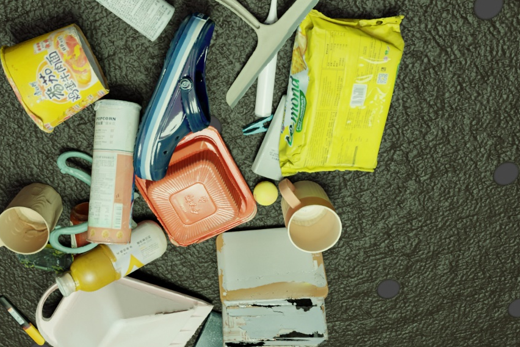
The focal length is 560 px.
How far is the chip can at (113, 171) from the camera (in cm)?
85.7
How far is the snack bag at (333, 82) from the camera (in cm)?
83.3
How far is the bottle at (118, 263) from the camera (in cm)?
92.1
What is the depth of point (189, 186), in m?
0.873
